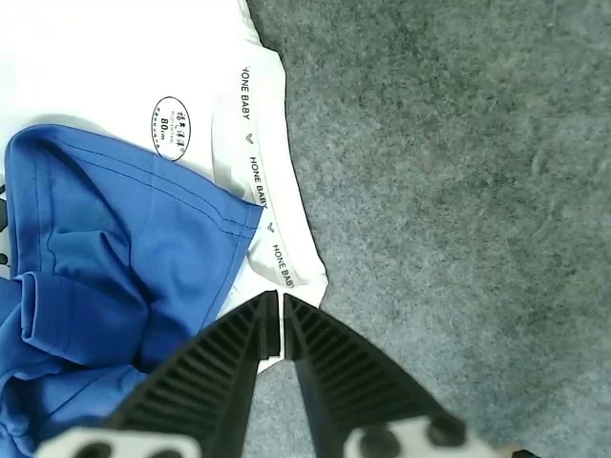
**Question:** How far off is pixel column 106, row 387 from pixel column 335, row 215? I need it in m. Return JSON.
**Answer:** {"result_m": 0.14}

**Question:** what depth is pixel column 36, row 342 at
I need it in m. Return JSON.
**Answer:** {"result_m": 0.18}

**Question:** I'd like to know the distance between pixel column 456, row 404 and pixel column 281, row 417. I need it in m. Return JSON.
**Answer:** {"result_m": 0.11}

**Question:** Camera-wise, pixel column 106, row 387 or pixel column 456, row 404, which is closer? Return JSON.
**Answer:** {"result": "pixel column 106, row 387"}

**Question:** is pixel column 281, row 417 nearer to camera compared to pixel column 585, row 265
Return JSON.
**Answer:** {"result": false}

